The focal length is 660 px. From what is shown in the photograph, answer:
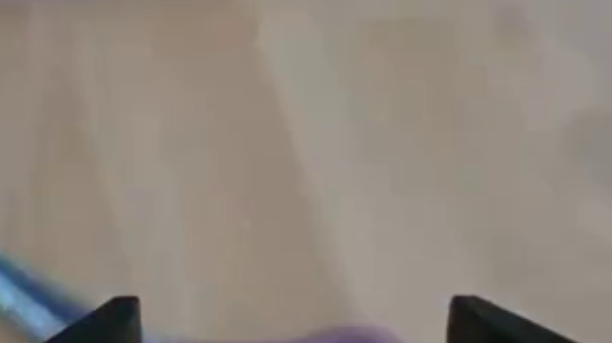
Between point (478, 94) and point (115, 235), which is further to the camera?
point (478, 94)

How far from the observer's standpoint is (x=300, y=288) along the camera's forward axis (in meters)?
0.21

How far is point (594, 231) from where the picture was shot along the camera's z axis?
24.5 cm

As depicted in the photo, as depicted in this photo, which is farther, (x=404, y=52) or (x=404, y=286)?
(x=404, y=52)

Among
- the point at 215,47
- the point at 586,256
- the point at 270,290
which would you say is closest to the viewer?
the point at 270,290

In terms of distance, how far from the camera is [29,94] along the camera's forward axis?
246 mm

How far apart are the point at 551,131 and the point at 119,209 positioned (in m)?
0.17

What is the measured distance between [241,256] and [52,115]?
0.305 feet

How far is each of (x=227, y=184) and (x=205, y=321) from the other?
5.3 centimetres

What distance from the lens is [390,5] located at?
1.007ft

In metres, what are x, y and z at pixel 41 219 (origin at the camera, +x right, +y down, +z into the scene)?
(-0.090, 0.016, 0.215)

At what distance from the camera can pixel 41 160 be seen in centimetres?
23.0

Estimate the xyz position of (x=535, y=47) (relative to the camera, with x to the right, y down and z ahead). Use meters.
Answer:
(0.098, -0.053, 0.302)

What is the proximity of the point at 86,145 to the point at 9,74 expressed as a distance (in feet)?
0.16

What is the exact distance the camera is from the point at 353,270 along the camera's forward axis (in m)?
0.22

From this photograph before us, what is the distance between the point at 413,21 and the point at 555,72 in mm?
63

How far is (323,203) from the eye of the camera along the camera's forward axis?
236mm

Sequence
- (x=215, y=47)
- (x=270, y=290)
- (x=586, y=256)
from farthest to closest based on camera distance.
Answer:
(x=215, y=47) > (x=586, y=256) > (x=270, y=290)

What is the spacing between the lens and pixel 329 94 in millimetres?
268

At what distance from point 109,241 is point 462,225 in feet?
0.40

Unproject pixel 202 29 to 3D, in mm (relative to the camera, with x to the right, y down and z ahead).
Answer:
(-45, -60, 281)

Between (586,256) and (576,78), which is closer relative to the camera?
(586,256)

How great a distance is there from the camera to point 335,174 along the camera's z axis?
0.800ft
